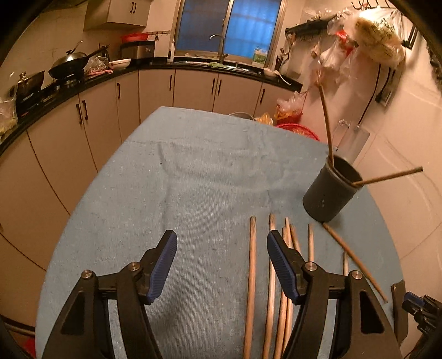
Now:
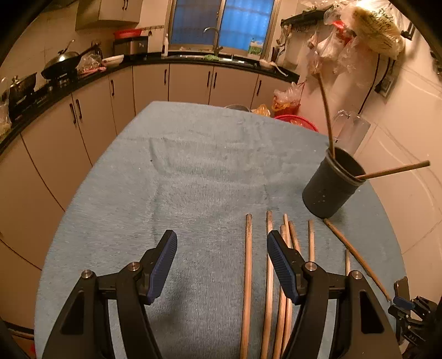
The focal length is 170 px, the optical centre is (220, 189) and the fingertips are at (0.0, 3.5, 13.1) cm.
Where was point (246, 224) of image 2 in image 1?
[250, 225]
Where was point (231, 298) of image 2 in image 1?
[236, 293]
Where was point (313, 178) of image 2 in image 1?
[313, 184]
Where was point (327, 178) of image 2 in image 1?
[326, 184]
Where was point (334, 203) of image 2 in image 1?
[332, 208]
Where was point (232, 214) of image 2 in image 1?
[237, 216]
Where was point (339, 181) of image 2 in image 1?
[338, 187]
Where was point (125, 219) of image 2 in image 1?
[135, 217]
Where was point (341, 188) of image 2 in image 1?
[339, 194]
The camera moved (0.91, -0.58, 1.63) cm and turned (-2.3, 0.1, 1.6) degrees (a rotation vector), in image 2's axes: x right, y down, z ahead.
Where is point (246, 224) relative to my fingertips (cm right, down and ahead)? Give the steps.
Same point in image 1: (250, 225)
Lens distortion: small
Corrected for the turn = (250, 225) rotated by (2.3, -0.1, -1.6) degrees = (250, 217)
Shift in y = 217 - 224 = -7 px, too small to triangulate
Depth ≈ 22.0 cm
Right of the camera = (x - centre x) · depth / focal length = (246 - 220) · 22.0 / 170 = 3.4 cm
Down from the camera = (y - centre y) · depth / focal length = (224 - 189) · 22.0 / 170 = 4.5 cm
From the fingertips = (right, down, depth) - fingertips = (3.4, 4.5, 22.0) - (0.0, 3.5, 13.1) = (3.4, 1.0, 8.9) cm
Between the fingers? no
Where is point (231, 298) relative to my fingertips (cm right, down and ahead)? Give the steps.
Same point in image 1: (236, 293)
Lens distortion: too large to triangulate
Depth ≈ 15.5 cm
Right of the camera ≈ 1.1 cm
Down from the camera ≈ 11.7 cm
From the fingertips = (right, down, depth) - fingertips = (1.1, 11.7, 15.5) - (0.0, 3.5, 13.1) = (1.1, 8.2, 2.4) cm
Between the fingers? no
